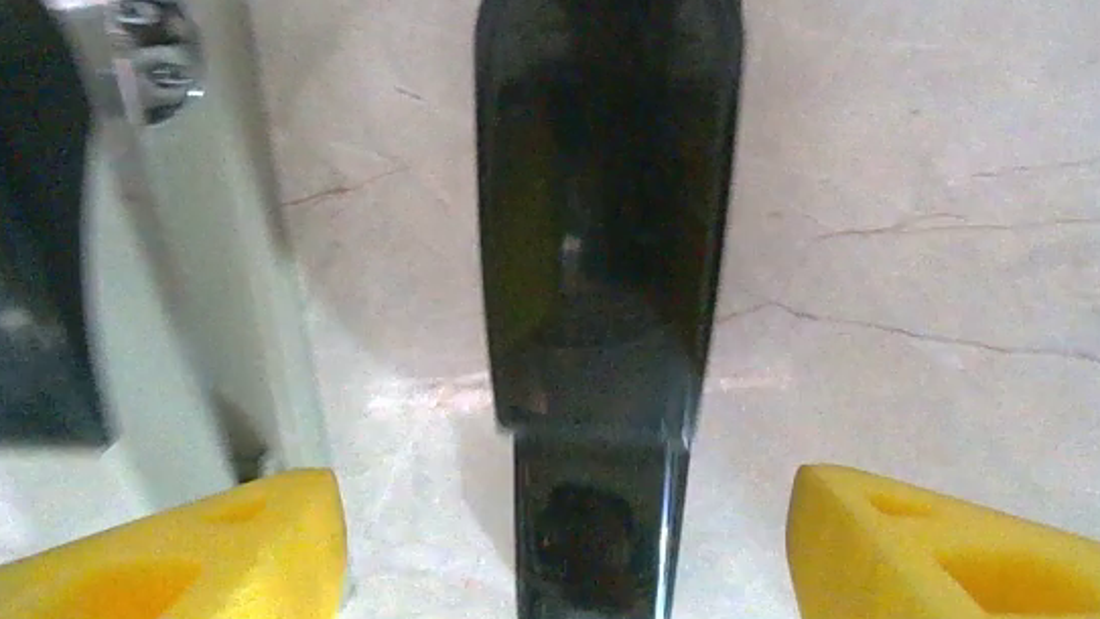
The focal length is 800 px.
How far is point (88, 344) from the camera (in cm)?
10.7
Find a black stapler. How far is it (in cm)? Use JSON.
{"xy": [609, 187], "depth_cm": 8.4}
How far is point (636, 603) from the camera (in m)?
0.122
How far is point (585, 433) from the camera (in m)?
0.101
